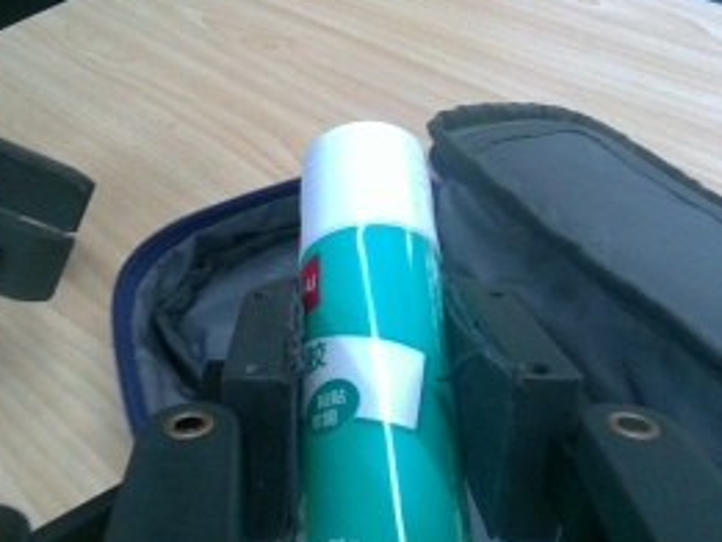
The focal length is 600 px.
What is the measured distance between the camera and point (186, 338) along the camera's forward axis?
0.205 metres

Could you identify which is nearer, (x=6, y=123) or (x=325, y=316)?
(x=325, y=316)

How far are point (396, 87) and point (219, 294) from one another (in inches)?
6.78

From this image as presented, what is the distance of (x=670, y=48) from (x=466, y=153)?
0.200 m

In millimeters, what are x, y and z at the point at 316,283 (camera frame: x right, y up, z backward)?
(-8, -2, -105)

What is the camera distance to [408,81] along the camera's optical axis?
0.337 m

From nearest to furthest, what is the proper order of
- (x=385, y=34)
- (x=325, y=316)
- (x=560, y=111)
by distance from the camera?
(x=325, y=316), (x=560, y=111), (x=385, y=34)

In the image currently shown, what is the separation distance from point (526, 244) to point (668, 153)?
0.416ft

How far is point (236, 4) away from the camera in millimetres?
404

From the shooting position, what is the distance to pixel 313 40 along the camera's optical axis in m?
0.368

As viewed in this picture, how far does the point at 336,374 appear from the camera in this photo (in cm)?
9.1

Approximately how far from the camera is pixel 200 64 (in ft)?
1.161

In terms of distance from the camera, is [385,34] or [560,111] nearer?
[560,111]

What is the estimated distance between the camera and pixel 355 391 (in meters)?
0.089

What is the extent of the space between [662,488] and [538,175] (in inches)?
7.14

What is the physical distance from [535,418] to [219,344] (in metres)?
0.144

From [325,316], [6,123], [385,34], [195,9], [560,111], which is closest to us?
[325,316]

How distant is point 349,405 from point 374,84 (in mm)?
276

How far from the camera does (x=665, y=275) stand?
0.191 m

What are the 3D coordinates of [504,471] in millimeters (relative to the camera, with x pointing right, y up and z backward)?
(19, -26, -79)

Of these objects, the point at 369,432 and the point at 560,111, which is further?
the point at 560,111

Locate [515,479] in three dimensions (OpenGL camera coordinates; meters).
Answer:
(0.020, -0.027, -0.079)

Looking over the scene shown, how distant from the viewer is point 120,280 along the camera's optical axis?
186 mm
